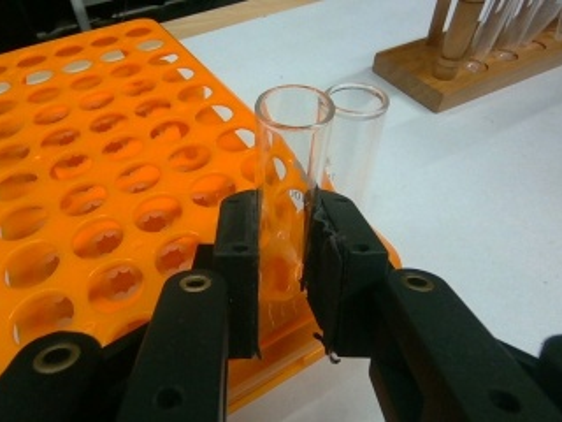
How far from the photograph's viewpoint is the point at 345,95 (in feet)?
0.296

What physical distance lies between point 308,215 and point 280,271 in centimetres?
1.8

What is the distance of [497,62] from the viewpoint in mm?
282

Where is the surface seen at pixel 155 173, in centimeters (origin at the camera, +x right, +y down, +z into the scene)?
(-5.2, -1.5, 15.3)

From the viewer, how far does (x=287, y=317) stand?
9.7 centimetres

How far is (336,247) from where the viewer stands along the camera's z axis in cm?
7.7

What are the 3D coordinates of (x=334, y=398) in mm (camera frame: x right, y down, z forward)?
(20, 69, 143)

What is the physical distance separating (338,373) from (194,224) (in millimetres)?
80

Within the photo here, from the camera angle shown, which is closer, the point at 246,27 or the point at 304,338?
the point at 304,338

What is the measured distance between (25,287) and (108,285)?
0.087ft

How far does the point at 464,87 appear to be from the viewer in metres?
0.264

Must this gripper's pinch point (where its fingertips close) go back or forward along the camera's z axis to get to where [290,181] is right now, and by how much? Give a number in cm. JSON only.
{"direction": "back", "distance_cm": 4.2}

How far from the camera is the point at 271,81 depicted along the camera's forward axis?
0.960 ft

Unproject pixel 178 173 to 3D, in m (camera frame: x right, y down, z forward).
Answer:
(-0.042, -0.015, 0.151)

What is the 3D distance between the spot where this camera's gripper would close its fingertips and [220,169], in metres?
0.052

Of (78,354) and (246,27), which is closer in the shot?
(78,354)

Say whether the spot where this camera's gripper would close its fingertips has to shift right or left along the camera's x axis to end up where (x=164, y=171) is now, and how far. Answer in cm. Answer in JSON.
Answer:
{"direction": "left", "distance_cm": 4.7}

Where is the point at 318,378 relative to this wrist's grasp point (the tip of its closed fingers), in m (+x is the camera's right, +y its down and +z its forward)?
(0.015, 0.056, 0.033)

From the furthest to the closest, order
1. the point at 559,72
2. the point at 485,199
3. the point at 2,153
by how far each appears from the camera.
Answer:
the point at 559,72 > the point at 485,199 > the point at 2,153

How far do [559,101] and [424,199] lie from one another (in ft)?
0.484

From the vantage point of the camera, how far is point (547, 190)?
218 mm

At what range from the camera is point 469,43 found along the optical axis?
25.2 centimetres

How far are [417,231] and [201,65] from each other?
5.74 inches

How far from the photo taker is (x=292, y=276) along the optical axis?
0.092 m

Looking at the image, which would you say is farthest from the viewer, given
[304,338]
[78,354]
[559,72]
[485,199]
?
[559,72]

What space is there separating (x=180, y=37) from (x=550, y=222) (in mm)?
357

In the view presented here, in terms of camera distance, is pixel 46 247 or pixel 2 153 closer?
pixel 46 247
